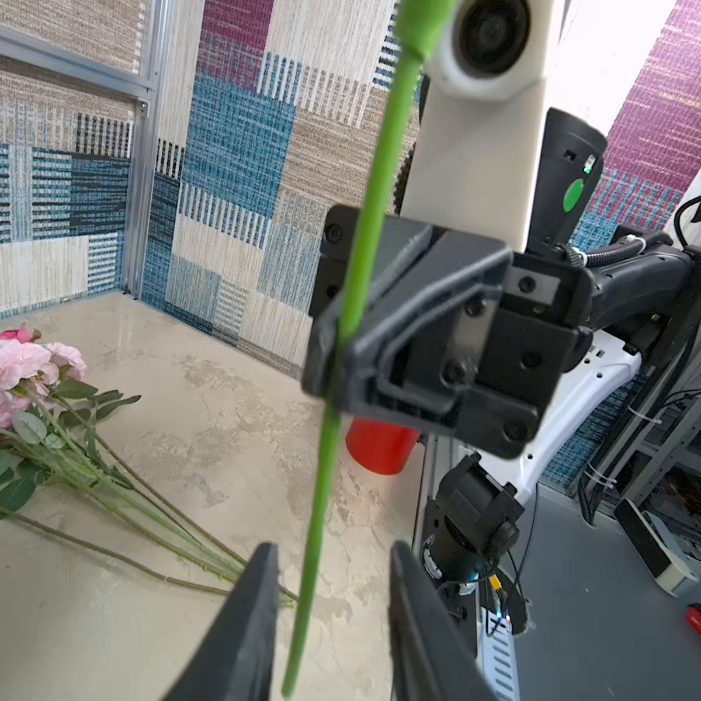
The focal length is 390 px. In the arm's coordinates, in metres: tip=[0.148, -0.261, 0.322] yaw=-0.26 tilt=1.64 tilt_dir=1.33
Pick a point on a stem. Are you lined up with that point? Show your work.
Stem: at (181, 582)
Going straight down, the gripper lands: below the image
Offset right in the image ~ -0.068 m
Offset up in the image ~ 0.202 m
Image right, in the arm's axes = (cos(yaw), sin(yaw)) = (cos(-0.26), sin(-0.26)) = (0.966, -0.257)
Image up, in the arm's axes = (-sin(yaw), cos(yaw)) = (0.257, 0.966)
Move = offset right * image right + offset up * image up = -0.068 * (0.966, -0.257) + 0.202 * (0.257, 0.966) = (-0.014, 0.213) m
New position = tip + move = (0.148, -0.261) + (-0.014, 0.213) = (0.134, -0.048) m
Distance to move = sqrt((-0.014)**2 + 0.213**2) = 0.213 m
Lined up (within 0.02 m)? 0.213 >= 0.02, so no
